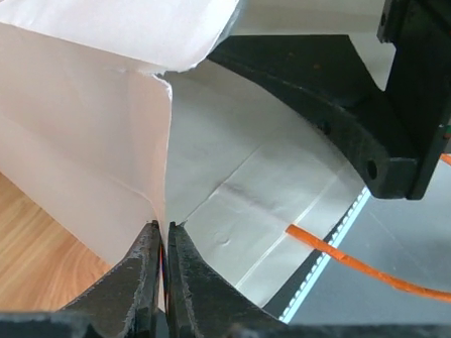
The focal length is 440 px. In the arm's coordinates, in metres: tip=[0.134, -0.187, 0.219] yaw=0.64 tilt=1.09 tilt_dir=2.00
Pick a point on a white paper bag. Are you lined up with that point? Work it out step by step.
White paper bag: pixel (42, 28)
Spot straight below the gripper: (65, 240)
Gap right in the picture ≈ -0.044 m
Gap up in the picture ≈ 0.061 m
Picture right, in the arm's axes = (cos(yaw), sin(yaw)) = (cos(0.64), sin(0.64)) = (0.802, 0.597)
Picture up, in the arm's axes = (-sin(yaw), cos(yaw)) = (-0.597, 0.802)
Move = gap right · picture right + gap up · picture up = -0.044 · (0.802, 0.597) + 0.061 · (-0.597, 0.802) = (-0.072, 0.023) m
Goal = tip + move = (0.134, -0.187) + (-0.072, 0.023) = (0.062, -0.164) m
Distance to move = √((-0.072)² + 0.023²) = 0.076 m
Lined up (within 0.02 m)? 0.076 ≥ 0.02, so no
